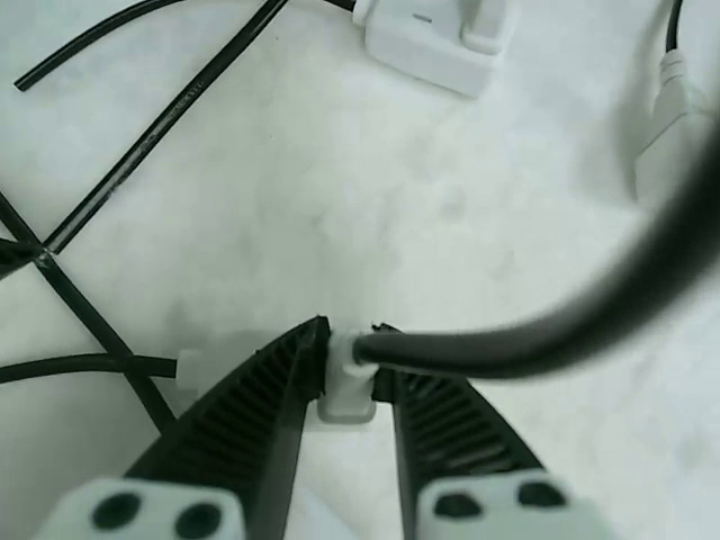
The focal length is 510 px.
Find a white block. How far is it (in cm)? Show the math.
Location: (428, 46)
Endpoints: (366, 49), (504, 49)
Size in pixels = 504 - 366 = 138 px
Physical size ≈ 4.6 cm
Depth = focal length × physical size / size in pixels = 510 × 4.6 / 138 = 17.0 cm
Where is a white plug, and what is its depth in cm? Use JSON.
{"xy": [345, 388], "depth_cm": 12.0}
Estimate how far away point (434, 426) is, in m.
0.093
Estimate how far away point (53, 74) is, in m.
0.169
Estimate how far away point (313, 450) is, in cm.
14.8
